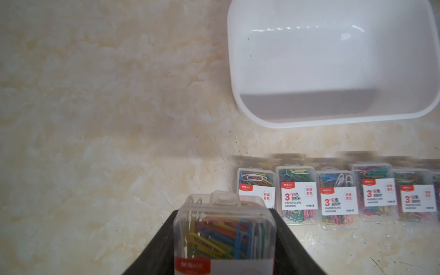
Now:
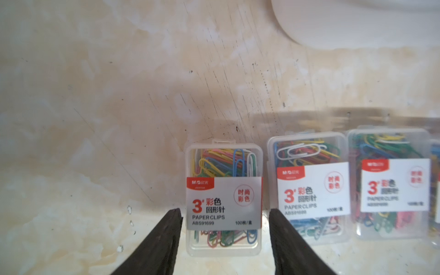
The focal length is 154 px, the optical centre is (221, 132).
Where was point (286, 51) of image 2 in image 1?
[246, 125]
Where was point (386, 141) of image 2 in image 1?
[296, 173]
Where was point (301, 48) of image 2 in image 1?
[254, 123]
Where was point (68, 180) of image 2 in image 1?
[127, 199]
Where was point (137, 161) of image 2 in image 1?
[167, 187]
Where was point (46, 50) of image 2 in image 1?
[120, 128]
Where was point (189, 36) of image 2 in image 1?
[195, 119]
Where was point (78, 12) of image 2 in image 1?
[138, 108]
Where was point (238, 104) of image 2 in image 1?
[222, 153]
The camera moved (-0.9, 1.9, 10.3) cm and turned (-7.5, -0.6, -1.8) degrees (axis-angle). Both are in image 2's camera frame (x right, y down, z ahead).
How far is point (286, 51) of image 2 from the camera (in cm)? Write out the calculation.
Same point in image 1: (246, 125)
Lens distortion: small, but non-square pixels can throw off triangulation
Estimated depth ≈ 11.6 cm
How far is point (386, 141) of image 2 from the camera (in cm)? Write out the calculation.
Same point in image 1: (296, 173)
Lens distortion: small
With the camera's turn undone = (296, 173) rotated by (7.5, 0.6, 1.8) degrees = (295, 154)
Parallax in x = 295 - 386 = -91 px
Pixels from centre = 295 - 221 = 74 px
Depth = (focal length × move right - pixels from centre × move ahead) / parallax = (154 × (-0.9) - 74 × 10.3) / (-91) = (-138.6 - 762.2) / (-91) = -900.8 / (-91) = 9.9 cm
